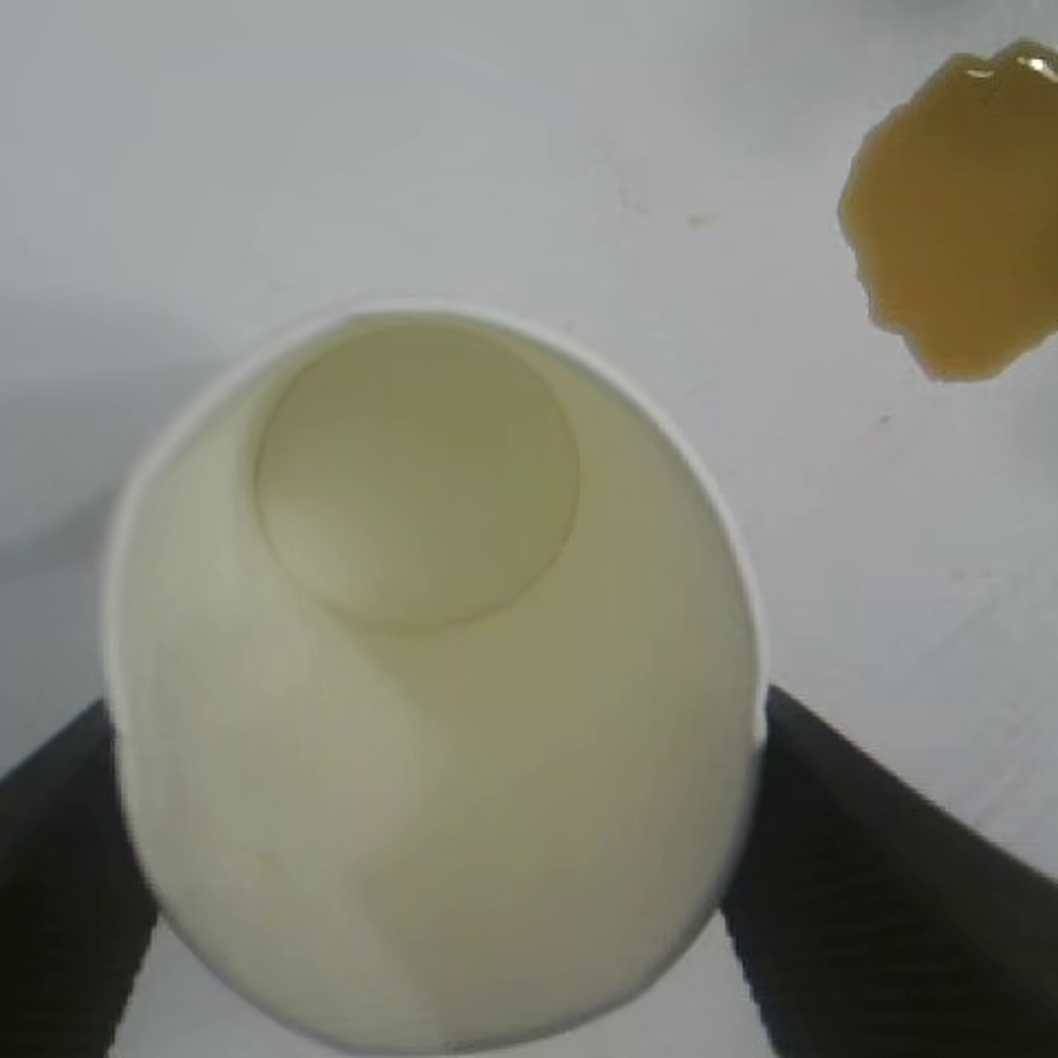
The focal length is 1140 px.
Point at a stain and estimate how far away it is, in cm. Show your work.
Pixel: (1001, 210)
Edge pixels: (990, 58), (990, 375)
Size in pixels = 375 − 58 = 317 px
True size ≈ 6.9 cm
Distance from the camera = focal length × true size / size in pixels = 1140 × 6.9 / 317 = 24.8 cm
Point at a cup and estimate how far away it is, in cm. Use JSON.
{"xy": [428, 706], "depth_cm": 16.9}
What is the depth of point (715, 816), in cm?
12.2
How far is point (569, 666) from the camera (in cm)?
16.7
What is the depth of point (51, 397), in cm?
26.6
